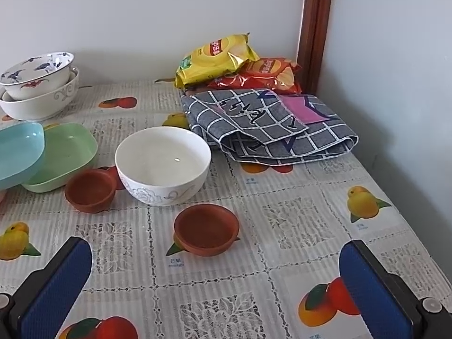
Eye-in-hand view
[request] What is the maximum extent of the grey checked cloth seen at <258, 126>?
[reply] Probably 27.2cm.
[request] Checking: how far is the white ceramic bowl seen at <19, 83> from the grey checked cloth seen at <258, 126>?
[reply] The distance is about 45.5cm.
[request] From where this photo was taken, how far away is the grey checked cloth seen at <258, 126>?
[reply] 49.1cm or so.
